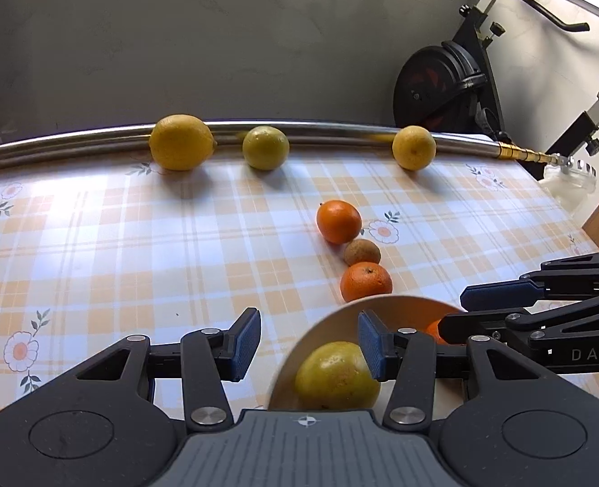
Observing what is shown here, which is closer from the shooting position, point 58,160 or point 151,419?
point 151,419

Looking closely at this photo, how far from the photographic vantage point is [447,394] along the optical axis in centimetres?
19.7

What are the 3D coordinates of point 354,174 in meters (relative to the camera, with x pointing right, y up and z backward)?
(0.062, 0.077, -0.373)

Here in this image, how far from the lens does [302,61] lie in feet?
4.135

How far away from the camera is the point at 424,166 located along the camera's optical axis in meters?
0.387

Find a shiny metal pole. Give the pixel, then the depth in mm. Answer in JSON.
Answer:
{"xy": [66, 146], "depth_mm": 292}

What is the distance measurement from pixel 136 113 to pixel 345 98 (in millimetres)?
926

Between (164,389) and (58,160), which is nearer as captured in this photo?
(164,389)

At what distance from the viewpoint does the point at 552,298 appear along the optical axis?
0.178m

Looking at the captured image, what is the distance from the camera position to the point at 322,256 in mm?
279

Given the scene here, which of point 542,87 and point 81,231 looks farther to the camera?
point 542,87

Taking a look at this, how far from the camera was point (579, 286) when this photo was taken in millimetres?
158

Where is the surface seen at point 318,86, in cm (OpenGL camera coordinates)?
(8.0, 68.5, -136.8)

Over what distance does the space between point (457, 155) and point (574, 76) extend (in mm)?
920

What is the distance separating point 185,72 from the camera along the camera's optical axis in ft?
3.784

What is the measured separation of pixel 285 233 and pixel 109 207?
0.527ft

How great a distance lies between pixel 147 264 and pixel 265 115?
130.9cm

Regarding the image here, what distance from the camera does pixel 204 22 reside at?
1.023 m
